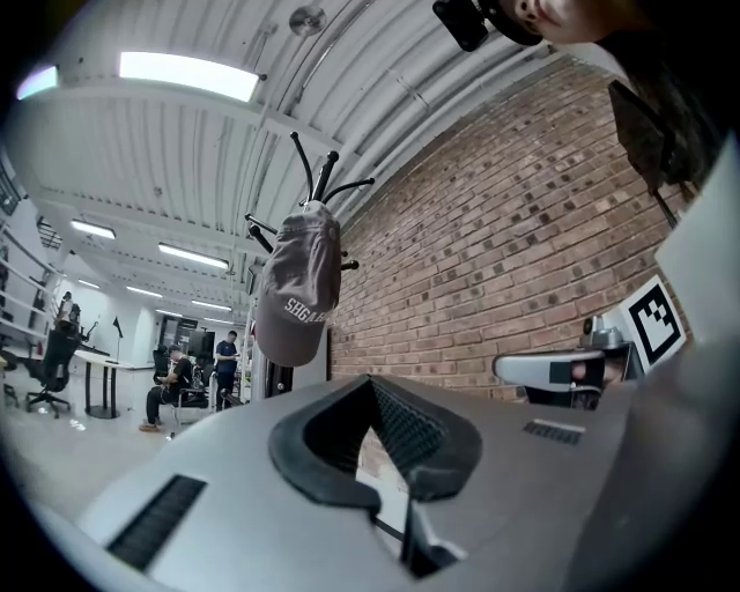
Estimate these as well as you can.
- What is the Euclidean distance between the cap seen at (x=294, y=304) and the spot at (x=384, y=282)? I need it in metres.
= 0.9
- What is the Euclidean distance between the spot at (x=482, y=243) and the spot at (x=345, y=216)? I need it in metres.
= 1.7
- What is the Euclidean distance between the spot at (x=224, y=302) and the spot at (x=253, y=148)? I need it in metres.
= 3.4
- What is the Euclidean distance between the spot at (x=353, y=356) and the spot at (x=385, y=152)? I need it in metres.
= 1.7
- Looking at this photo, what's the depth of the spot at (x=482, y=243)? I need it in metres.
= 0.7
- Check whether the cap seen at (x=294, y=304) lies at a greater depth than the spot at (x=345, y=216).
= No
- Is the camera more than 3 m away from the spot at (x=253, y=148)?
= No
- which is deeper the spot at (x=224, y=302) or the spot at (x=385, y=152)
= spot at (x=224, y=302)
